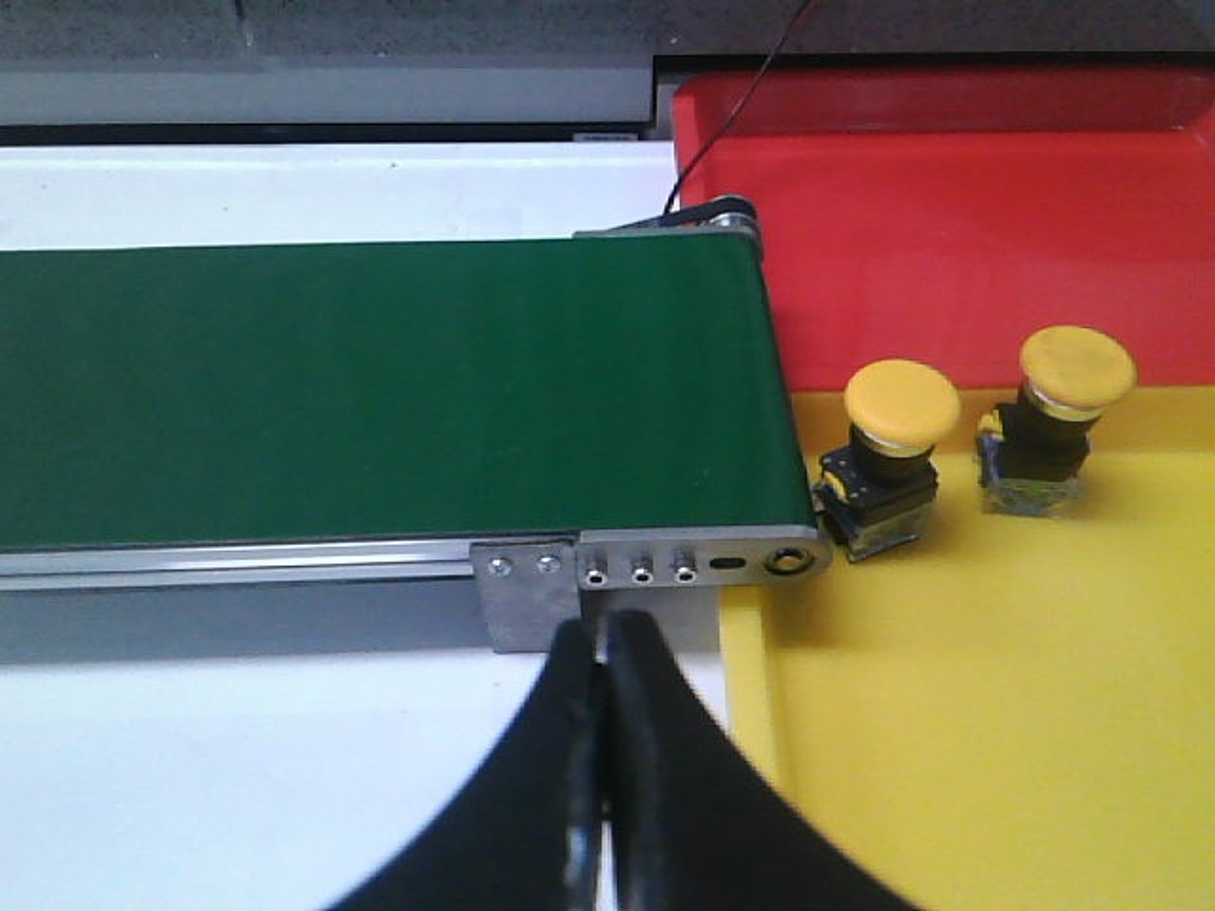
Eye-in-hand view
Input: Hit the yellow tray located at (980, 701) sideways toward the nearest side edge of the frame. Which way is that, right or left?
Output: Right.
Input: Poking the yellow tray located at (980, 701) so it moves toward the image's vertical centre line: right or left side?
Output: Right.
